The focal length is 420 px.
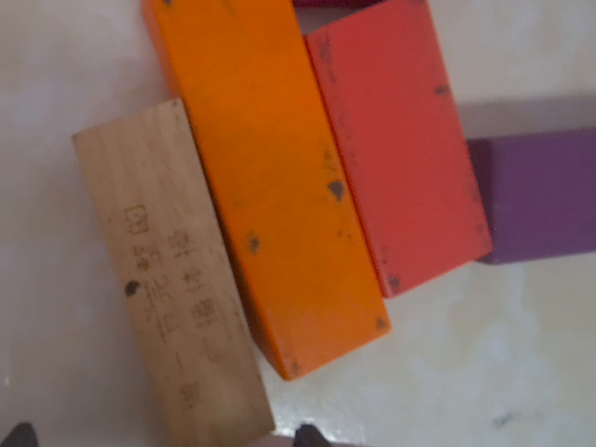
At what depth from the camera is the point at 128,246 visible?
8.3 cm

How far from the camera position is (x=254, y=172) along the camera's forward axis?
3.67 inches

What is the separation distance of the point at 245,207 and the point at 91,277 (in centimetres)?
4.1

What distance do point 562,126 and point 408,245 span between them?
6.3 centimetres

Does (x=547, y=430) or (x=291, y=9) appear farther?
(x=547, y=430)

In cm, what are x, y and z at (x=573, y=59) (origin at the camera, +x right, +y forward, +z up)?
(7.1, 14.3, 4.2)

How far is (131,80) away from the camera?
0.303 feet

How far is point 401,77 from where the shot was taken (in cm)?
10.4

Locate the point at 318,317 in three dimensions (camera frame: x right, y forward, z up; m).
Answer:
(0.003, 0.104, -0.020)

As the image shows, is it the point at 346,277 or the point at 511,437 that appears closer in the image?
the point at 346,277

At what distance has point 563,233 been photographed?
12.8 centimetres

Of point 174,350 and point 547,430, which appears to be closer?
point 174,350

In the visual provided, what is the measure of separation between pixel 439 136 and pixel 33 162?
9.4 cm

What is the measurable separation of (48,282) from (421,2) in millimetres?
104

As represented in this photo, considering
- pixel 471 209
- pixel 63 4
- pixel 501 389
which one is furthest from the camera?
pixel 501 389

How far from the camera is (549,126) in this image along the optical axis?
0.142 metres

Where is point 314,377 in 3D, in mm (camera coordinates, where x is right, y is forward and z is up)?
(3, 123, -39)

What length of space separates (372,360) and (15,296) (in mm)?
96

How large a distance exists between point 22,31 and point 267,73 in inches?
2.21

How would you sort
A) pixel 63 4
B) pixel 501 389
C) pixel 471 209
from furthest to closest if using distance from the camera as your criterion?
pixel 501 389 → pixel 471 209 → pixel 63 4

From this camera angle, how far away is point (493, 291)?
0.142 m

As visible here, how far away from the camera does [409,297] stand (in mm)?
132

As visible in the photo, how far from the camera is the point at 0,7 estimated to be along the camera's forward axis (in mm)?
79
